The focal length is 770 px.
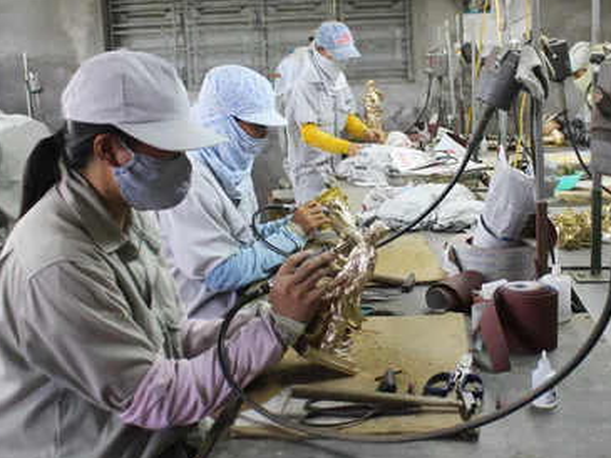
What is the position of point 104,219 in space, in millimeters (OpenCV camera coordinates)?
(-403, -19, 1570)

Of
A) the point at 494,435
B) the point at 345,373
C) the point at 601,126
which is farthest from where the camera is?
the point at 345,373

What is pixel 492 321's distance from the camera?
6.01ft

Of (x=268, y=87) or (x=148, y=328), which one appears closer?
(x=148, y=328)

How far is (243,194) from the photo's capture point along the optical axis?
2812mm

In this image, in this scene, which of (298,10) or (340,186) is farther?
(298,10)

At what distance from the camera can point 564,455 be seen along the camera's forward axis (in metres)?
1.42

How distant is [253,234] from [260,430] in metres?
1.30

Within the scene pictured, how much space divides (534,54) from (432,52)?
563cm

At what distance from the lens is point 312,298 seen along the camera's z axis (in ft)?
5.32

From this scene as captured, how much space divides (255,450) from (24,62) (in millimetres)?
7973

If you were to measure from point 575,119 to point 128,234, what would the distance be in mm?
5258

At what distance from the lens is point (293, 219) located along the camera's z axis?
2.86 metres

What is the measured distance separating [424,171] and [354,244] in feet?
8.26

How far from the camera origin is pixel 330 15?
8.65m

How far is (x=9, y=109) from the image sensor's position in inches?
359

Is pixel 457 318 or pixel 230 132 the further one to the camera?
pixel 230 132

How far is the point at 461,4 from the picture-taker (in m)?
8.29

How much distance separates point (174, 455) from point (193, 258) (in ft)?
2.95

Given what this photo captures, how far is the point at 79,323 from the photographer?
1.39 metres

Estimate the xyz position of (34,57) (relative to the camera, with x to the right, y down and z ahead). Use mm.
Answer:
(-3104, -1968, 8954)

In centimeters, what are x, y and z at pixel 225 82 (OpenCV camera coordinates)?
(-27, -50, 265)

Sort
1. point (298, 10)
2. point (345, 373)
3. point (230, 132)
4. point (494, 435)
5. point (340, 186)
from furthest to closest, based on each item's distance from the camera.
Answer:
point (298, 10)
point (340, 186)
point (230, 132)
point (345, 373)
point (494, 435)
